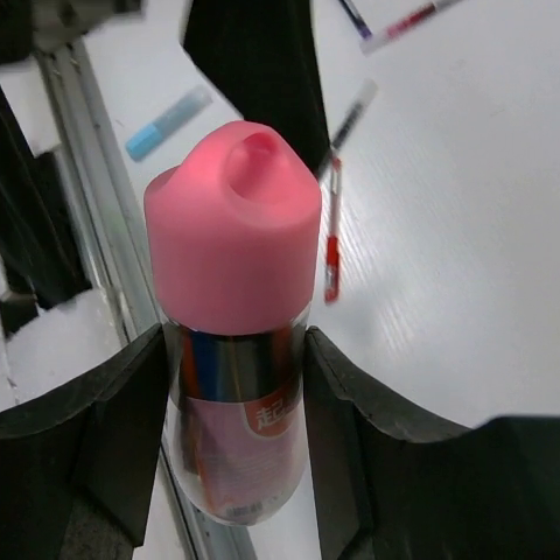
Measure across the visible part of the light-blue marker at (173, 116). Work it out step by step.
Actual size ≈ 11.8 cm
Edges: (128, 154), (206, 91)
Size in the image = sqrt((206 - 128)^2 + (154 - 91)^2) = 100 px
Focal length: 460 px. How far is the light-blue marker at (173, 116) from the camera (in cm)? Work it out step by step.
Depth = focal length * actual size / size in the image = 460 * 11.8 / 100 = 54.3 cm
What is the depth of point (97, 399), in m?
0.09
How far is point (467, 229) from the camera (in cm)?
42.3
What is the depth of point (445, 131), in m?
0.45
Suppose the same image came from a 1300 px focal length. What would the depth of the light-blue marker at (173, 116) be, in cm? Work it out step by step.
Depth = focal length * actual size / size in the image = 1300 * 11.8 / 100 = 153.4 cm
